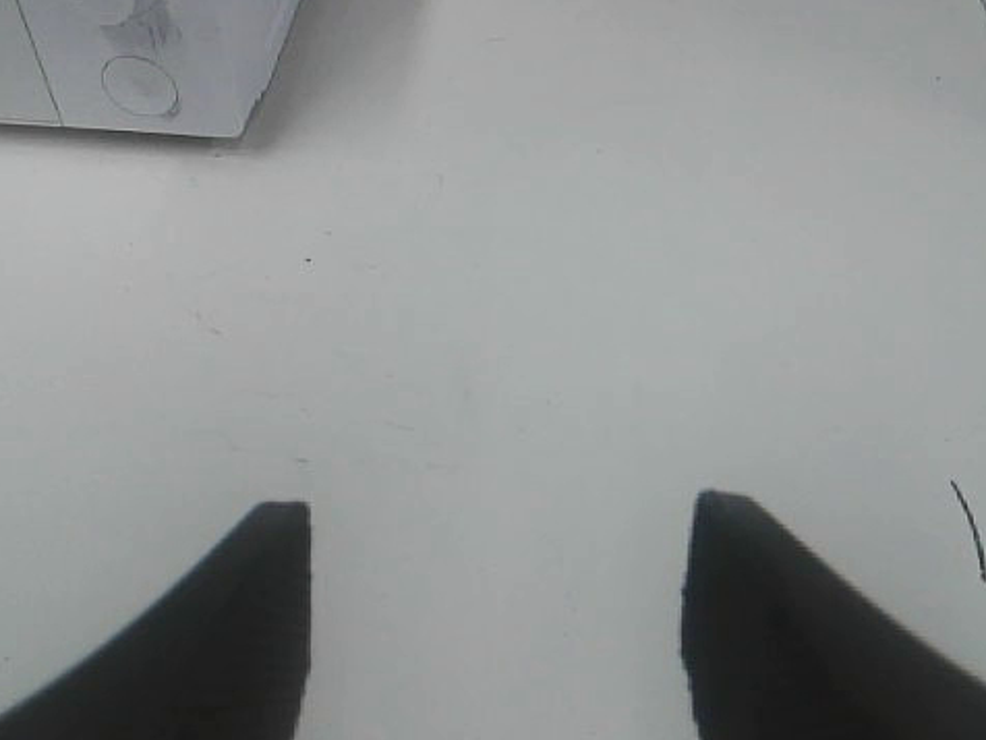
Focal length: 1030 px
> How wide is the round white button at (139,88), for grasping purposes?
It's about 3.5 centimeters across.
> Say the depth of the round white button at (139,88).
I'd say 50.5 centimeters.
